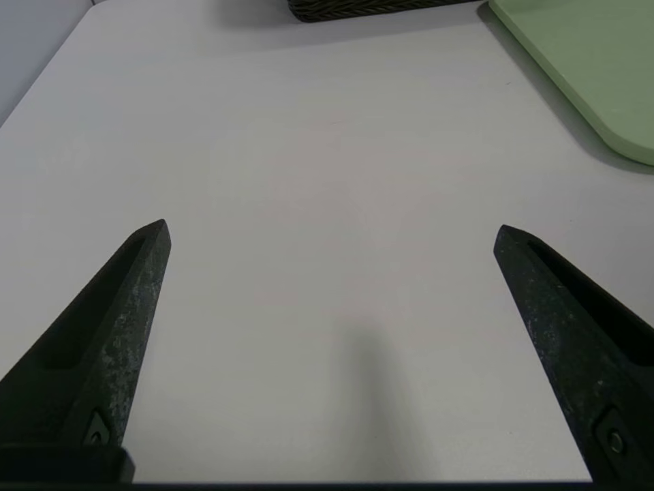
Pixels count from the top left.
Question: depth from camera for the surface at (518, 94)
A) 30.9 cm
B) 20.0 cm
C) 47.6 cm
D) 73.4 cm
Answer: A

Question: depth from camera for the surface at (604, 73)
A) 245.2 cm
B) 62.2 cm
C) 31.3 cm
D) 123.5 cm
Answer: C

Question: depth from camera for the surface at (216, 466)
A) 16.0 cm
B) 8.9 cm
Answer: A

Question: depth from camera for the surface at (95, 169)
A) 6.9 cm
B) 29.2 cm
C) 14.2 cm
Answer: B

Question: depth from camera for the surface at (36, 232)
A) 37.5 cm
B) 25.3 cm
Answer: B

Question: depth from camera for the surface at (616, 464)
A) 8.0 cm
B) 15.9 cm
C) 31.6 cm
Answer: A

